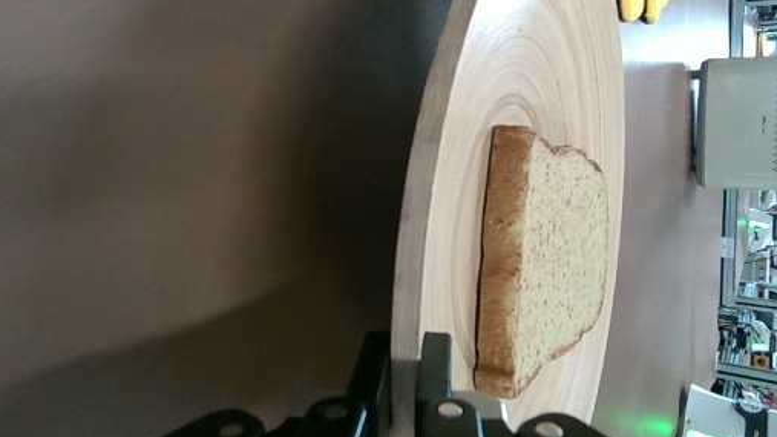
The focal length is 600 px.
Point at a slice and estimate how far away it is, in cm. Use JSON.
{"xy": [546, 220], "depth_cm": 26.7}
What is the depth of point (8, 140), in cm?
13.9
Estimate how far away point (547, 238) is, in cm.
27.0
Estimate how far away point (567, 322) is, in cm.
30.1
